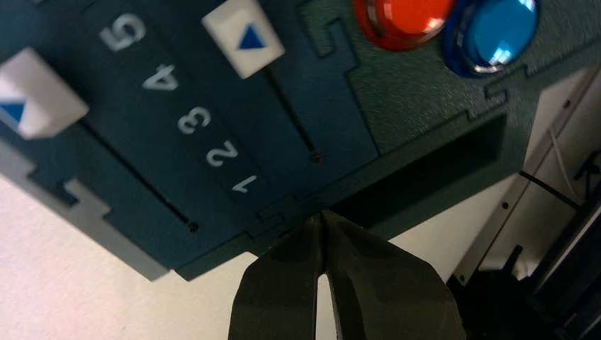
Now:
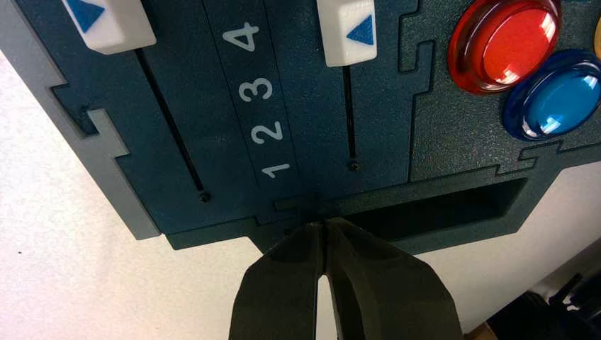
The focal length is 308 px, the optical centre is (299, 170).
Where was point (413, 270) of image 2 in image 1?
on the gripper
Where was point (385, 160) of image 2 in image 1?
moved
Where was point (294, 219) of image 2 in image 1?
moved
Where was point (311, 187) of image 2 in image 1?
moved
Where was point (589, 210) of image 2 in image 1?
hidden
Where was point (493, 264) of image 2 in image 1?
hidden
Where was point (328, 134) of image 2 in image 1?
moved
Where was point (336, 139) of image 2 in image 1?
moved
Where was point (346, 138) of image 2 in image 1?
moved
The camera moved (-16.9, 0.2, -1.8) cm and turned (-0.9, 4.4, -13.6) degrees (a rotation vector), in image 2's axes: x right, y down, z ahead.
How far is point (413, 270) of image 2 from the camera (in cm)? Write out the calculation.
In image 1: it moves with the camera, so can't triangulate
Estimated depth ≈ 8.0 cm
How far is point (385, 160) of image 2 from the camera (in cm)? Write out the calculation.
In image 1: it moved, so can't triangulate
Estimated depth ≈ 12.0 cm
